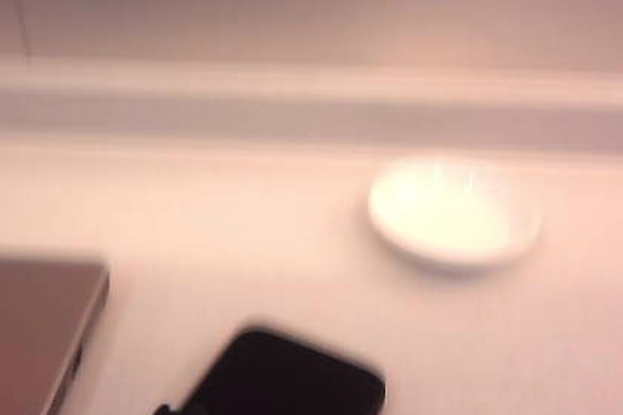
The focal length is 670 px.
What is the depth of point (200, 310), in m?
0.378
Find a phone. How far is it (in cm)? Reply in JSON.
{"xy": [291, 409], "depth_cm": 30.7}
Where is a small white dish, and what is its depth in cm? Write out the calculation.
Pixel: (452, 213)
Opposite edges: (367, 205), (541, 222)
Size in pixels = √((541 − 367)² + (222 − 205)²) = 175 px
True size ≈ 10.5 cm
Depth = focal length × true size / size in pixels = 670 × 10.5 / 175 = 40.2 cm
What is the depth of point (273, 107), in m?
0.500
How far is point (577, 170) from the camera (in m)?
0.492
